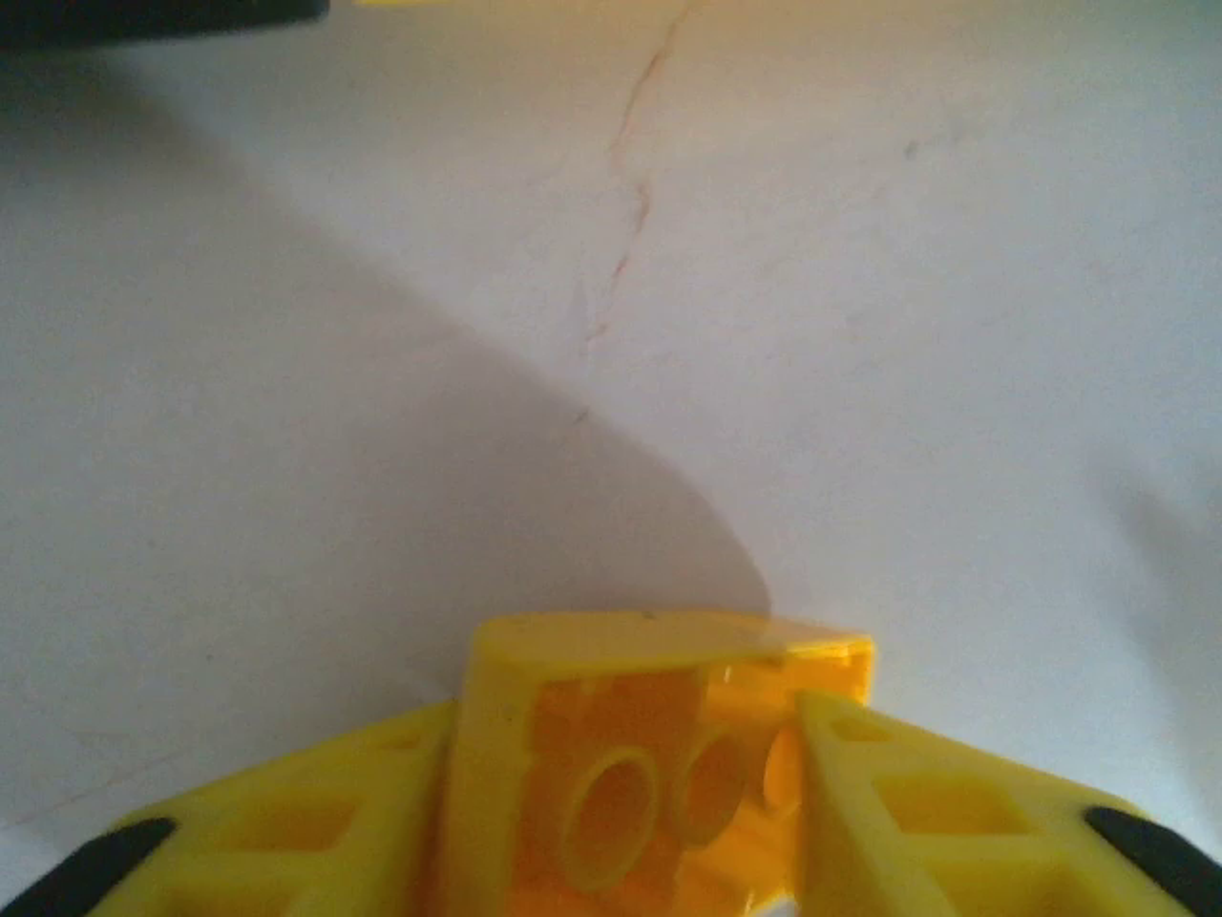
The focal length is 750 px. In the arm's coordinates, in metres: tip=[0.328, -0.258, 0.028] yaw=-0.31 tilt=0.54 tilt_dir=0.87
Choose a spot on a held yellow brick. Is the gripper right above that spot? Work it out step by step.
Held yellow brick: pixel (650, 767)
Where the gripper would land: (624, 736)
Gap right in the picture ≈ -0.001 m
Gap up in the picture ≈ 0.003 m
Picture right, in the arm's axes = (cos(yaw), sin(yaw)) = (cos(-0.31), sin(-0.31)) = (0.952, -0.305)
Picture up, in the arm's axes = (-sin(yaw), cos(yaw)) = (0.305, 0.952)
Move = gap right × picture right + gap up × picture up = -0.001 × (0.952, -0.305) + 0.003 × (0.305, 0.952) = (0.000, 0.003) m
New position = tip + move = (0.328, -0.258) + (0.000, 0.003) = (0.328, -0.255) m
Distance to move = √(0.000² + 0.003²) = 0.003 m
Lined up (within 0.02 m)? 0.003 < 0.02, so yes
